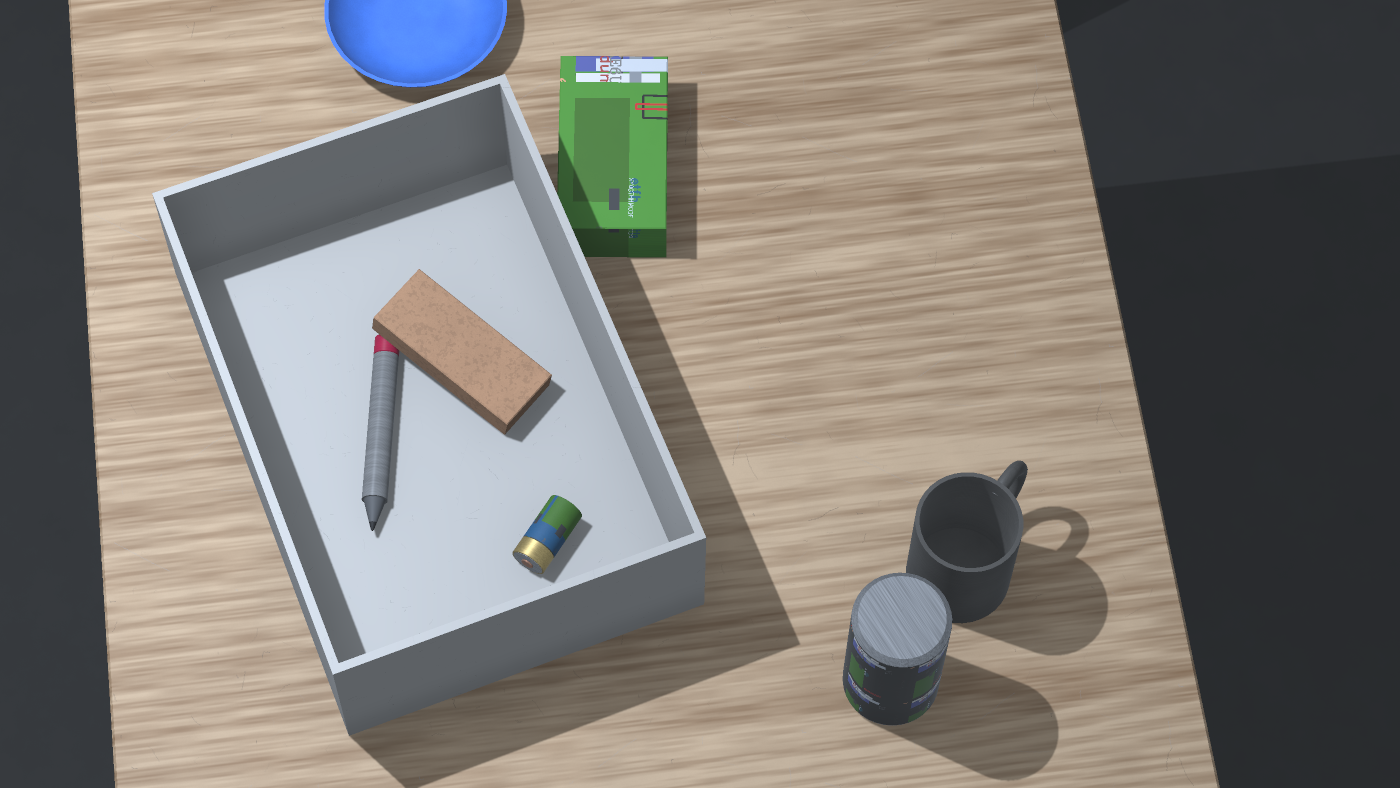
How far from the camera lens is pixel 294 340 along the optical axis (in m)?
2.354

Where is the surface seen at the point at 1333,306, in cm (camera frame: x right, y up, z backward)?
(60.8, 8.4, -315.4)

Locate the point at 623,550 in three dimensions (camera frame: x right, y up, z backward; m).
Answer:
(-0.053, -0.109, -2.288)

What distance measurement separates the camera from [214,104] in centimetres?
244.0

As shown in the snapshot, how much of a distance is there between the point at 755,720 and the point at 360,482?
327mm

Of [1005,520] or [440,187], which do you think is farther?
[440,187]

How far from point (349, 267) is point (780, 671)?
437mm

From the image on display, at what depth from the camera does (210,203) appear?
7.551 feet

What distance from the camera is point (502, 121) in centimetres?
235.9

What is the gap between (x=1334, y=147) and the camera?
3.229 meters

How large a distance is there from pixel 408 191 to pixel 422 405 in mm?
168

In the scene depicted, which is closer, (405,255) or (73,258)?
(405,255)

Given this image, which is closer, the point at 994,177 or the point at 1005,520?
the point at 1005,520

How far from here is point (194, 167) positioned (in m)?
2.417

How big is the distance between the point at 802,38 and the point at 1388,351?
911 millimetres

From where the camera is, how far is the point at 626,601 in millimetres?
2212

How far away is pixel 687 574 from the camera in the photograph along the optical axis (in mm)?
2212
